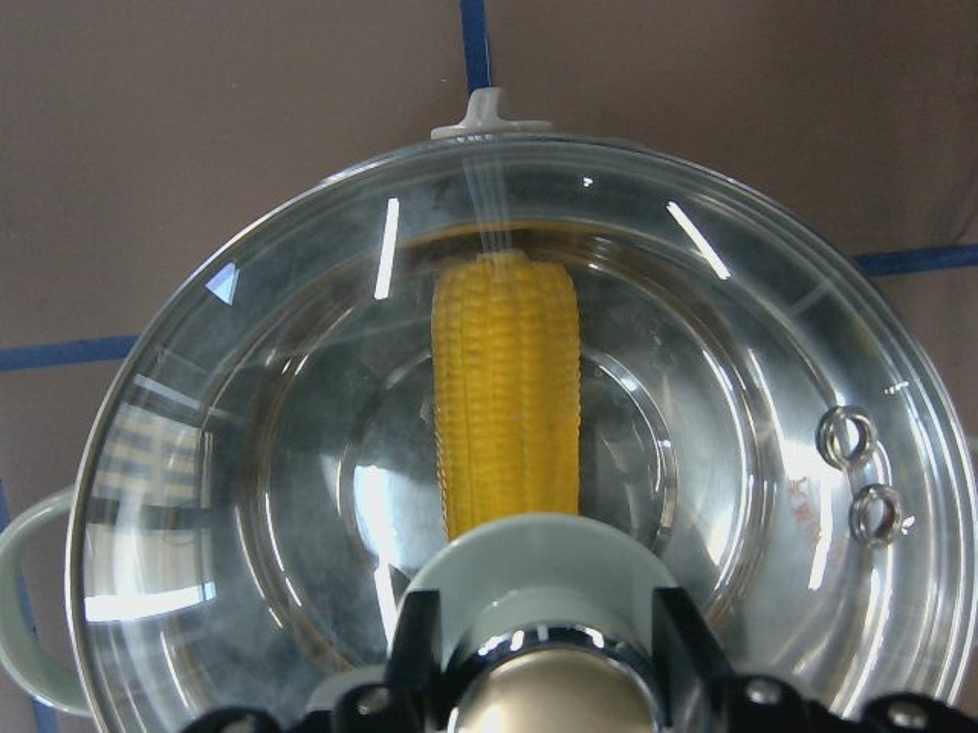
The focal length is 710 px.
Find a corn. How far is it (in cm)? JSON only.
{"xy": [505, 313], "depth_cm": 22.2}
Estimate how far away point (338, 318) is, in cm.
23.0
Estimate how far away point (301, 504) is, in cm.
26.6
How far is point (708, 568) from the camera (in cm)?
27.4
